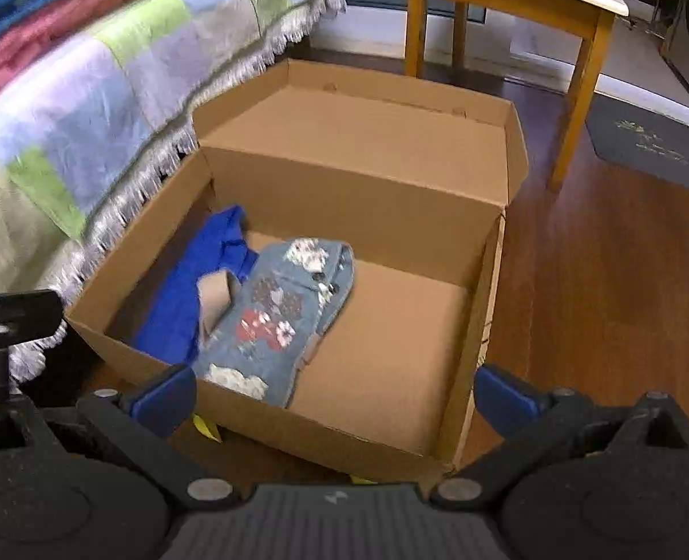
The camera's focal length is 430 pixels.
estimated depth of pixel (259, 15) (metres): 0.686
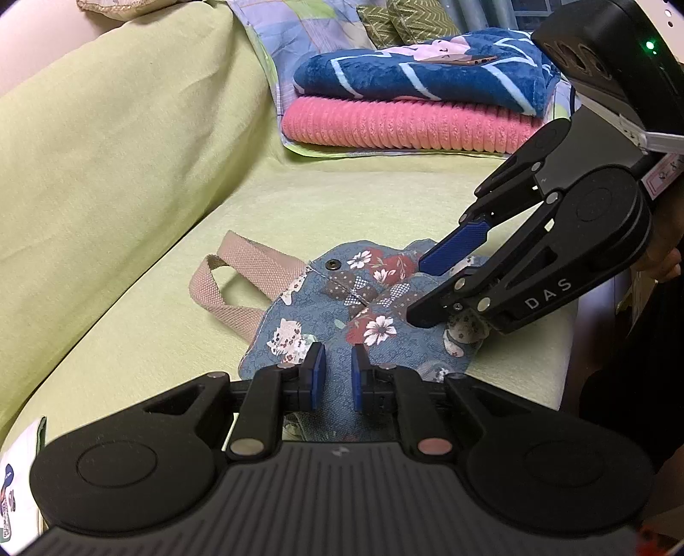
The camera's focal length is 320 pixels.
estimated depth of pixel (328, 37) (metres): 0.599
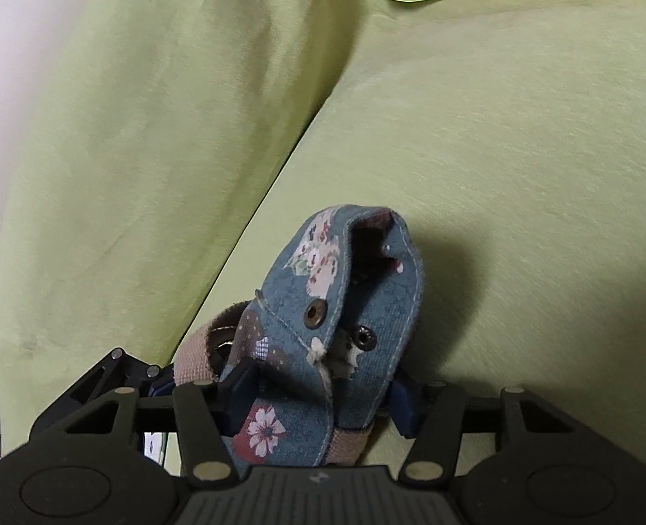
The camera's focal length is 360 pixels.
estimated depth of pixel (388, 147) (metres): 0.272
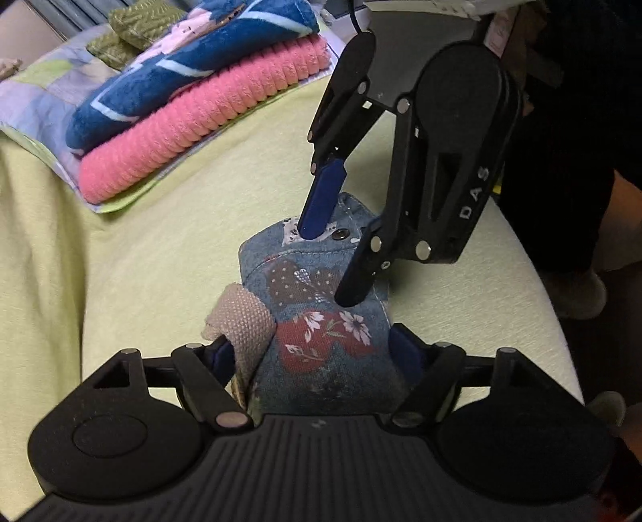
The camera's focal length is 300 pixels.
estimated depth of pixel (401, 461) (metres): 0.048
